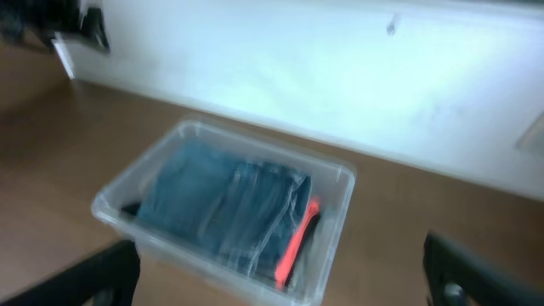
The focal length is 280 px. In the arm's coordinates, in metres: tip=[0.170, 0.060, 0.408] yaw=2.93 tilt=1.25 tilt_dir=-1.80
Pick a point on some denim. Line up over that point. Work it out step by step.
Denim: pixel (225, 200)
Where the gripper would land: below the image
Gap right in the image ~ -0.066 m
Gap up in the image ~ 0.263 m
Image right, in the arm's axes = (cos(yaw), sin(yaw)) = (cos(2.93), sin(2.93)) = (-0.978, 0.210)
Image up, in the arm's axes = (-sin(yaw), cos(yaw)) = (-0.210, -0.978)
Move = gap right * image right + gap up * image up = -0.066 * (-0.978, 0.210) + 0.263 * (-0.210, -0.978) = (0.009, -0.271) m
Target = tip + move = (0.170, 0.060) + (0.009, -0.271) = (0.179, -0.211) m
Length of the move = sqrt(0.009**2 + (-0.271)**2) = 0.271 m
Lined up already (within 0.02 m)? 0.271 >= 0.02, so no
